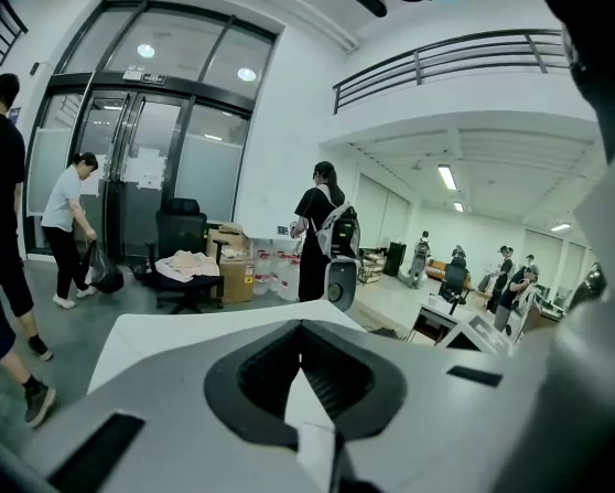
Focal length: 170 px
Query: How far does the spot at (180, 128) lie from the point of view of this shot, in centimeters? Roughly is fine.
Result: About 163 cm from the camera.
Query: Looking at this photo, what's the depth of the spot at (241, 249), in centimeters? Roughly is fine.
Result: 198 cm.
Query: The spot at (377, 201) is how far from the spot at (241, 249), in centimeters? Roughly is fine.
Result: About 376 cm, straight-line.
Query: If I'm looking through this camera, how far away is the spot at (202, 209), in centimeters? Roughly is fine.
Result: It's 217 cm away.
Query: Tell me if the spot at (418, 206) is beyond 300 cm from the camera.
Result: Yes.
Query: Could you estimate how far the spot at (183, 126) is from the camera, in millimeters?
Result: About 1648 mm.
